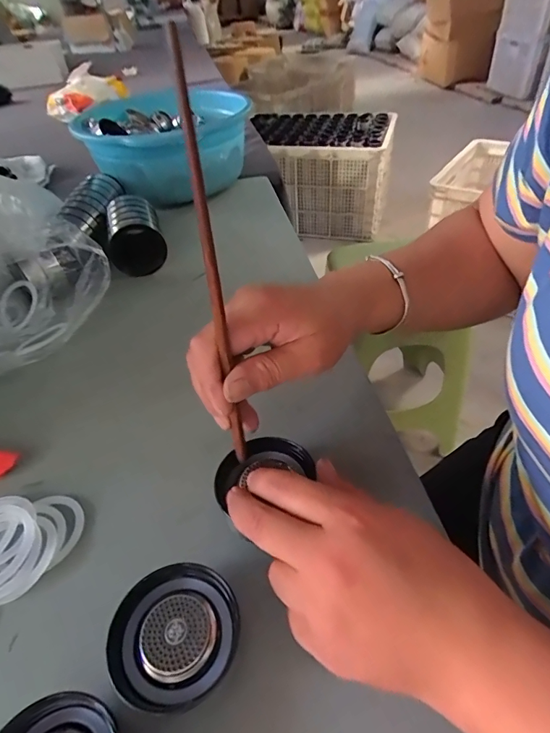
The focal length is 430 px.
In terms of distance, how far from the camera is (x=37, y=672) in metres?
0.243

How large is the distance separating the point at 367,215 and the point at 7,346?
176.5 cm

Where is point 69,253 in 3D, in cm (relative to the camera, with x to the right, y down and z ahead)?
(-22.2, -12.2, 45.8)

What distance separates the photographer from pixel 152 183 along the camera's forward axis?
2.052 ft

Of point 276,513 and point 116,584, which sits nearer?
point 276,513

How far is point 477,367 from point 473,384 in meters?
0.046

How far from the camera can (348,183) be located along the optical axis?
1.840 m

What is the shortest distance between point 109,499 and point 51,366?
186 mm

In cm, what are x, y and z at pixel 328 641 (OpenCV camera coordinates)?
(2.5, 12.9, 19.9)

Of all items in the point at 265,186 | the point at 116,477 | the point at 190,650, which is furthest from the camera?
the point at 265,186

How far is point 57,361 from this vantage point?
43.8cm

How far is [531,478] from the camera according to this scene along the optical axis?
0.877ft

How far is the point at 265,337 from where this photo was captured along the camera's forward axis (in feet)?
0.837

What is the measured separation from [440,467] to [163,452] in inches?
12.13

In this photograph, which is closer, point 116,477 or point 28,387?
point 116,477

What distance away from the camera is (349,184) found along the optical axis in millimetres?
1842

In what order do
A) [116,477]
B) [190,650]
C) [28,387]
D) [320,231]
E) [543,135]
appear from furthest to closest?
[320,231] > [28,387] > [116,477] > [543,135] > [190,650]

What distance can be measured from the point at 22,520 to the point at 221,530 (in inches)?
5.58

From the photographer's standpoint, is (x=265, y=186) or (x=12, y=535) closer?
(x=12, y=535)

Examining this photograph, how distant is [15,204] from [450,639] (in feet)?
2.132

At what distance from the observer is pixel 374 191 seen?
1868mm

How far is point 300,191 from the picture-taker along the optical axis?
75.24 inches

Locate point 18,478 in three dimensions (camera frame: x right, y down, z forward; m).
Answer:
(-0.203, 0.088, 0.336)
